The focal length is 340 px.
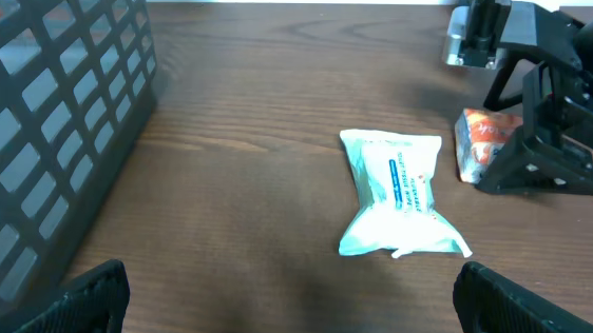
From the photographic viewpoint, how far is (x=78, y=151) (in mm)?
218

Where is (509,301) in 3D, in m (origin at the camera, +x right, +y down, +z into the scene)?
(0.045, 0.029, 0.074)

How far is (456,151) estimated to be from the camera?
313 millimetres

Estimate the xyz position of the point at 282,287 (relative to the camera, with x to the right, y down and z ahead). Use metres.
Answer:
(-0.009, 0.079, 0.224)

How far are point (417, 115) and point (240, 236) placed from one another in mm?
216

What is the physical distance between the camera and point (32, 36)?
0.174 metres

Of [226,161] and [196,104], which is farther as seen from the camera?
[196,104]

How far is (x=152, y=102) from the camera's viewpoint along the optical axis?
1.119 ft

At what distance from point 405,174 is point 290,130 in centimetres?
12.6

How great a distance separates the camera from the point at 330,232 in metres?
0.253

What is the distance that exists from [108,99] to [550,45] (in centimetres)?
29.8

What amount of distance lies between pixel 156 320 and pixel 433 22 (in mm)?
502

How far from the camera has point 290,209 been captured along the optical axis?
26.6 centimetres

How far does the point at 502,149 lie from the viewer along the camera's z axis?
247 millimetres

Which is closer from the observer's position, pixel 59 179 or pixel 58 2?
pixel 58 2

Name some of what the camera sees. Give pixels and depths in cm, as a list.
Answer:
- orange packet (480,141): 26.8 cm

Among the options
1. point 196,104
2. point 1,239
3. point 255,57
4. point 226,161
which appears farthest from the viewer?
point 255,57

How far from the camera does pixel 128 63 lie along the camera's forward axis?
286 millimetres
